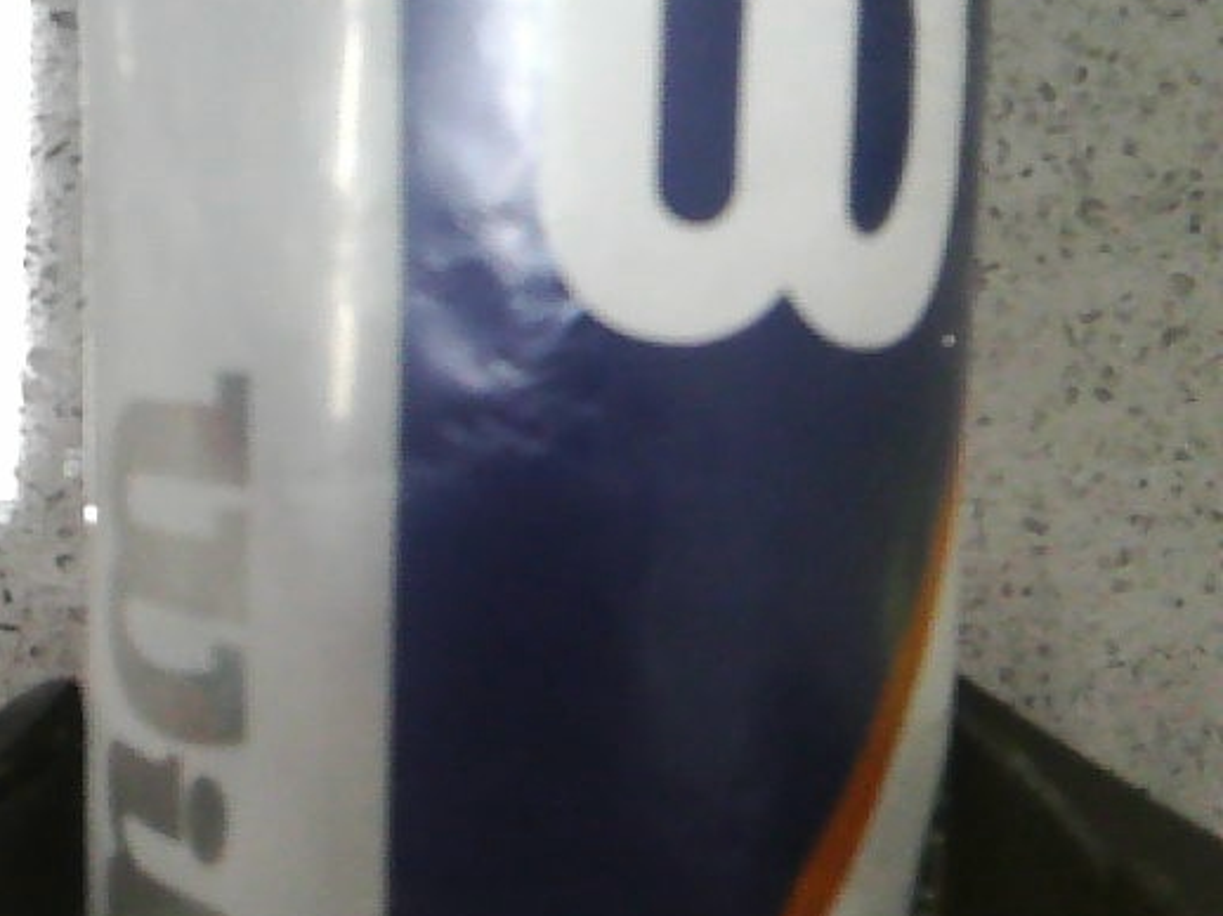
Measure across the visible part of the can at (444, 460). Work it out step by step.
True size ≈ 5.9 cm
Endpoints: (90, 460), (955, 460)
Apparent size = 955 − 90 = 865 px
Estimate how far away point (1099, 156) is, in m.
0.152
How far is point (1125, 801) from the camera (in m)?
0.084
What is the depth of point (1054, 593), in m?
0.156
